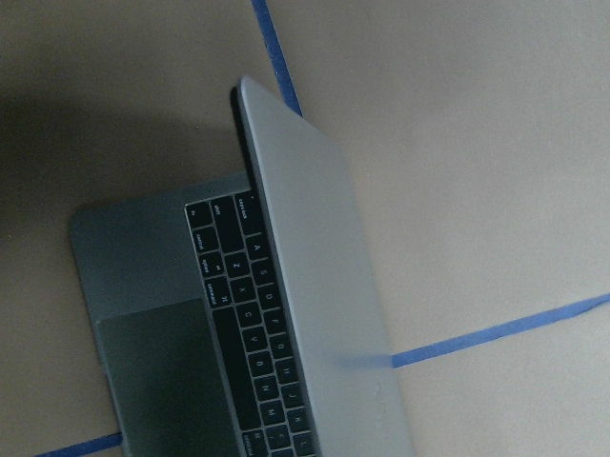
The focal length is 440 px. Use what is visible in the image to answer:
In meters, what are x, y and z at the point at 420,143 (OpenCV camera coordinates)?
(0.084, -0.064, 0.324)

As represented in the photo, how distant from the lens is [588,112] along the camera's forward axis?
31.5 cm

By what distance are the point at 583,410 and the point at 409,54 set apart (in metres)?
0.291

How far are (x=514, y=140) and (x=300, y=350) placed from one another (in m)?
0.268

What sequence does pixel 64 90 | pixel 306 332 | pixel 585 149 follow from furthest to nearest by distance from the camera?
pixel 64 90 → pixel 585 149 → pixel 306 332

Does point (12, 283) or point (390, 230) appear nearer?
point (390, 230)

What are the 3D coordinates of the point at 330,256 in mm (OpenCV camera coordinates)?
(11, 11, 187)

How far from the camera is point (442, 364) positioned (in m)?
0.329

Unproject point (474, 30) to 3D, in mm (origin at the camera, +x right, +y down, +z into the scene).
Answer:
(121, -144, 318)

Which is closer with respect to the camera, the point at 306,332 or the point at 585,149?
the point at 306,332

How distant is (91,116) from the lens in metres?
0.340

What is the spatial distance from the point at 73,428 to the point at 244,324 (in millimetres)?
164

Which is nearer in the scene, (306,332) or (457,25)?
(306,332)

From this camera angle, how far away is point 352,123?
32.7 cm

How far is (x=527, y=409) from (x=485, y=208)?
0.153 metres

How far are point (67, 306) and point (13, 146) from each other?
0.132 metres

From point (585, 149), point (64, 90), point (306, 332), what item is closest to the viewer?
point (306, 332)

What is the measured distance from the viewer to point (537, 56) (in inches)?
12.44

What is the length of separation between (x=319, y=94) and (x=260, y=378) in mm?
218

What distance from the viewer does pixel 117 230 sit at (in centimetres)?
34.1

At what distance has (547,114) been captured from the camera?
1.041ft

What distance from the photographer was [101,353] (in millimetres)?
345

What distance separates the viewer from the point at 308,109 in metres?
0.328
